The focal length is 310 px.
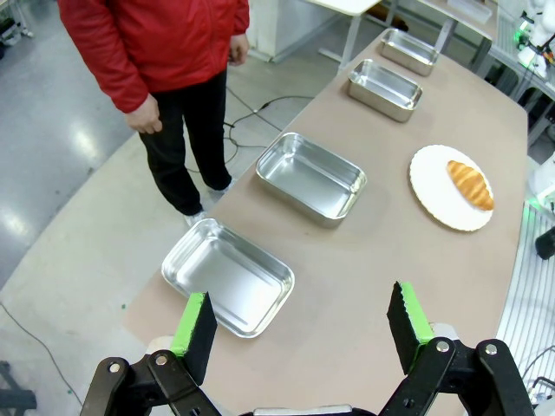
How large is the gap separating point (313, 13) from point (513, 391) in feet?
8.85

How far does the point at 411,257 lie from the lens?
0.55 meters

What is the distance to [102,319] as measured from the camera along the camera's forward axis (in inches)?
49.81

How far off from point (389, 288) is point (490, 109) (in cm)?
71.3

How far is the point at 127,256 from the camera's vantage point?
1.42 m

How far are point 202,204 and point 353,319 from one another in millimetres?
1200

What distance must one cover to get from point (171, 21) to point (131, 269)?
1180 mm

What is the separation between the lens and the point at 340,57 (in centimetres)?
219.5

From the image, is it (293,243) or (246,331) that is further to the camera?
(293,243)

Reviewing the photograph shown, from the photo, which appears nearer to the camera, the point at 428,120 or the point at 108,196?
the point at 428,120

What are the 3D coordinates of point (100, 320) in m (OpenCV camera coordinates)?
(-0.838, 0.507, 1.262)

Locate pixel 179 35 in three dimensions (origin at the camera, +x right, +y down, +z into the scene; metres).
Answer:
(-0.220, -0.396, 0.602)

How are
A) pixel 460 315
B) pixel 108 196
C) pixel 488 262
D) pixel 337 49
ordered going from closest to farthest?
pixel 460 315 → pixel 488 262 → pixel 108 196 → pixel 337 49

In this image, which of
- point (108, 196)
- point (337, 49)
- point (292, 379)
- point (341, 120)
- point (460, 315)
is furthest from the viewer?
point (337, 49)

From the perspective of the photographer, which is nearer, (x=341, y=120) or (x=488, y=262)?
(x=488, y=262)

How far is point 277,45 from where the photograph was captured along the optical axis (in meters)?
2.11

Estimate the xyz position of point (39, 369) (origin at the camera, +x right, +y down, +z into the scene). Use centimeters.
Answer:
(-118.5, 78.0, 109.5)

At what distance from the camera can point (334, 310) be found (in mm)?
496

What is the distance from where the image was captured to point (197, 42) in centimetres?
65.0

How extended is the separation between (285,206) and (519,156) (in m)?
0.71

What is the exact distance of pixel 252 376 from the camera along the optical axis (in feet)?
1.44

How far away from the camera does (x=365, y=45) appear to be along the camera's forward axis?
93.90 inches

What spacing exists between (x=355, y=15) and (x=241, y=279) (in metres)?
1.07
